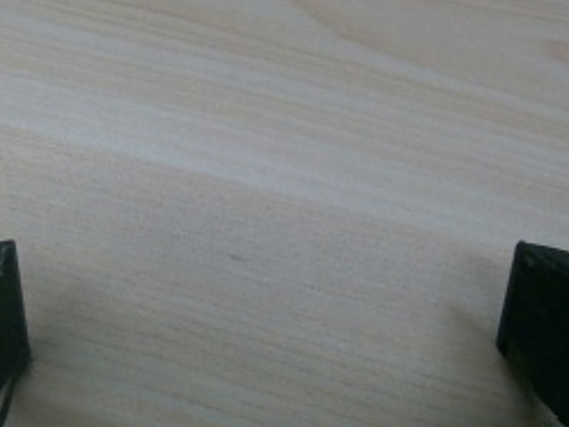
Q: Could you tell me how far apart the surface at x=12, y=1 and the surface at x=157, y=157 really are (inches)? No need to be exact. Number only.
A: 3
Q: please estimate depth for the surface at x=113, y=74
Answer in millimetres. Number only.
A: 126
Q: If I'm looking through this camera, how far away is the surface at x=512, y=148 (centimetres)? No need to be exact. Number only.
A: 13
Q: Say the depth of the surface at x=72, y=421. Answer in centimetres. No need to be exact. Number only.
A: 9
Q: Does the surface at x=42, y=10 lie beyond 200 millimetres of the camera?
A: no
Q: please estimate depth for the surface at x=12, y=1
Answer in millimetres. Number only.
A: 136
